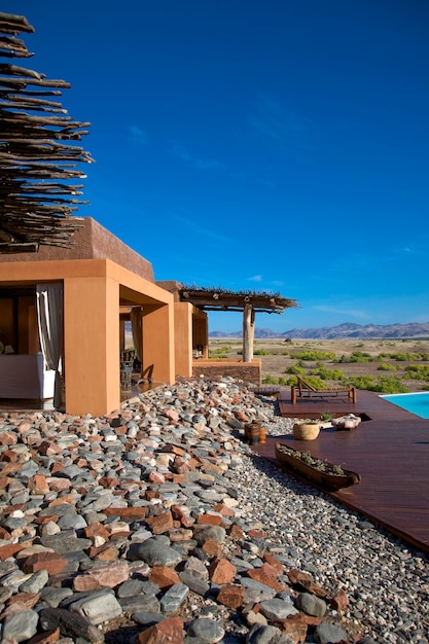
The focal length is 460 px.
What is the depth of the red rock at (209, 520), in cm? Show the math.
Edges: (196, 519), (222, 521)
Real span ≈ 25.9 cm
Span in the image = √((222 - 196)² + (521 - 519)²) = 26 px
Distance = focal length · real span / span in the image = 460 · 25.9 / 26 = 458.2 cm
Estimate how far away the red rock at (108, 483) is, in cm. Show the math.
Edges: (98, 481), (119, 484)
Real span ≈ 23.3 cm
Span in the image = √((119 - 98)² + (484 - 481)²) = 21 px
Distance = focal length · real span / span in the image = 460 · 23.3 / 21 = 510.4 cm
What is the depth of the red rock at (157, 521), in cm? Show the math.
Edges: (148, 527), (172, 517)
Real span ≈ 23.8 cm
Span in the image = √((172 - 148)² + (527 - 517)²) = 26 px
Distance = focal length · real span / span in the image = 460 · 23.8 / 26 = 421.1 cm
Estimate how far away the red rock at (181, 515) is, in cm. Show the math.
Edges: (172, 505), (188, 528)
Real span ≈ 26.9 cm
Span in the image = √((188 - 172)² + (528 - 505)²) = 28 px
Distance = focal length · real span / span in the image = 460 · 26.9 / 28 = 441.9 cm
